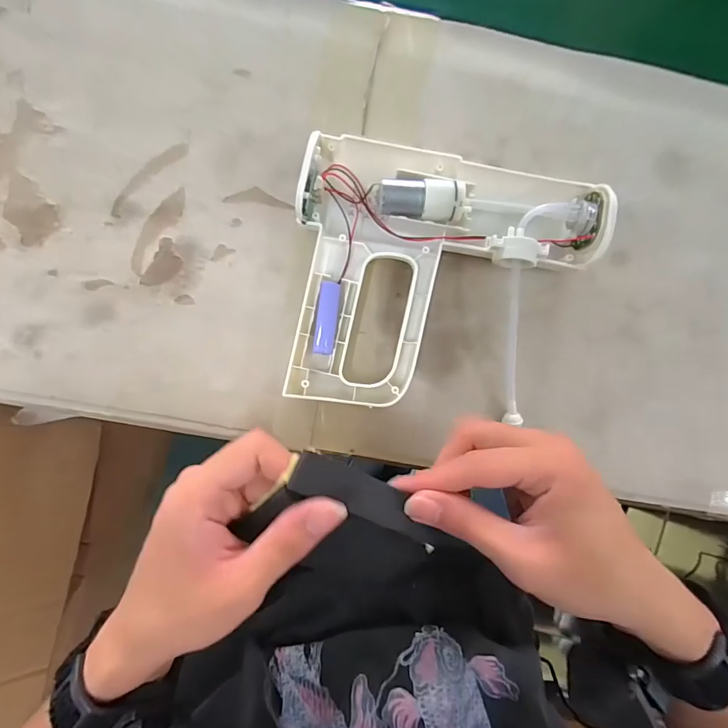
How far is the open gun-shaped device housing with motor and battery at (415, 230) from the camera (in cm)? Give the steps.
Opposite edges: (295, 196), (612, 236)
True size ≈ 22.8 cm
Size in pixels = √((612 - 295)² + (236 - 196)²) = 320 px
Focal length ≈ 420 px
Distance = focal length · true size / size in pixels = 420 · 22.8 / 320 = 29.9 cm
